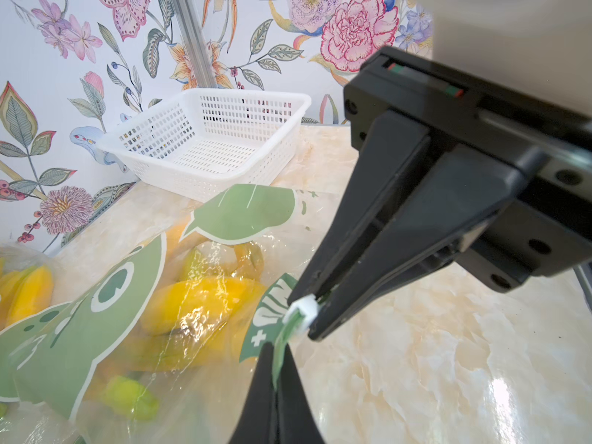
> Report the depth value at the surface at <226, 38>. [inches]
around 24.1 inches
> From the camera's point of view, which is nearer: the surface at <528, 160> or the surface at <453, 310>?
the surface at <528, 160>
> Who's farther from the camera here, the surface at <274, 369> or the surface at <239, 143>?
the surface at <239, 143>
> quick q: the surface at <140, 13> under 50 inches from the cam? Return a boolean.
true
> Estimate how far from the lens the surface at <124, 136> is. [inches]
around 18.4 inches
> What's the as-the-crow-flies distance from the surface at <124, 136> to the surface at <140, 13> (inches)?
around 10.4 inches
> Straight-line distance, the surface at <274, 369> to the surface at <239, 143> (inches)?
around 21.1 inches
